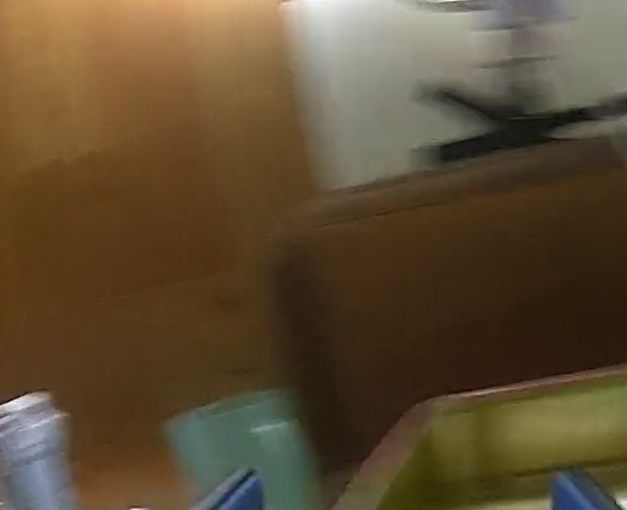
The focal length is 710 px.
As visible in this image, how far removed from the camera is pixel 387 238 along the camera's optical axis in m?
0.557

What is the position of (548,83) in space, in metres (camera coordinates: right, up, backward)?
(0.196, 0.149, -0.578)

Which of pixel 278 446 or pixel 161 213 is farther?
pixel 161 213

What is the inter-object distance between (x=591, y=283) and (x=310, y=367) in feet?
0.768

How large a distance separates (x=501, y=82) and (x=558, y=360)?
0.771 ft

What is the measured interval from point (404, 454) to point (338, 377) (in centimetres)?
19.3

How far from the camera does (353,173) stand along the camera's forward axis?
23.19 inches

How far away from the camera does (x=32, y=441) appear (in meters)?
0.495

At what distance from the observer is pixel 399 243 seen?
0.555 meters

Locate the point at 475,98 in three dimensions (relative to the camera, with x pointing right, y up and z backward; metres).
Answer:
(0.131, 0.131, -0.579)

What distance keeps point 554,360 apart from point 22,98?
1.669 ft

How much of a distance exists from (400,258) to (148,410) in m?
0.251

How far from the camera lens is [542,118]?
57.3cm

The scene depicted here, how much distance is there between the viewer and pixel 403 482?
347 mm

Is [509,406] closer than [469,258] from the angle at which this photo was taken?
Yes

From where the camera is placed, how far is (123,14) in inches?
23.41

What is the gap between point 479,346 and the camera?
0.543 m

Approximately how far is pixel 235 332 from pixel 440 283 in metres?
0.174

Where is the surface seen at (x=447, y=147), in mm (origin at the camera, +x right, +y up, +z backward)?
(109, 89, -581)

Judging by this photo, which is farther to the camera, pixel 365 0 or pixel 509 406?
pixel 365 0

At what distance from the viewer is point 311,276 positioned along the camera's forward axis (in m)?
0.564
